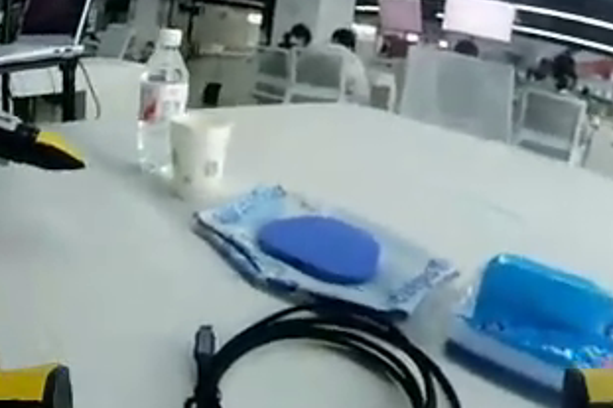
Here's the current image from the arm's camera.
Q1. From the camera's view, which side of the laptop at (54, 20) should I push, right or left, to slide it away from the bottle at (162, 89)?
A) left
B) right
A1. B)

Q2. Tapping the laptop at (54, 20) on its right side as the camera sees it: will that move the laptop at (54, 20) away from the bottle at (162, 89)?
A) no
B) yes
A2. B)

Q3. Flicking between left and right images of a stereo camera here, which would appear to jump less: the bottle at (162, 89) or the laptop at (54, 20)?
A) the bottle
B) the laptop
A3. B)

